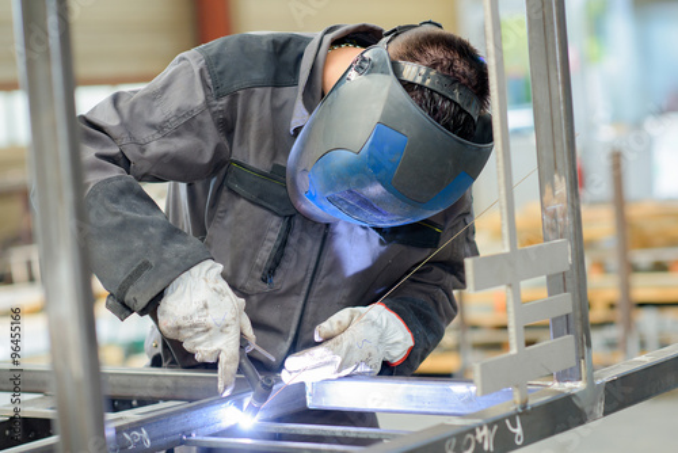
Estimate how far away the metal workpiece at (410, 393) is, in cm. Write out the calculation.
Edges: (306, 389), (511, 399)
Physical span ≈ 27.2 cm
Span in pixels = sqrt((511 - 306)^2 + (399 - 389)^2) = 205 px
Focal length ≈ 1540 px
Depth = focal length * physical span / span in pixels = 1540 * 27.2 / 205 = 204.3 cm
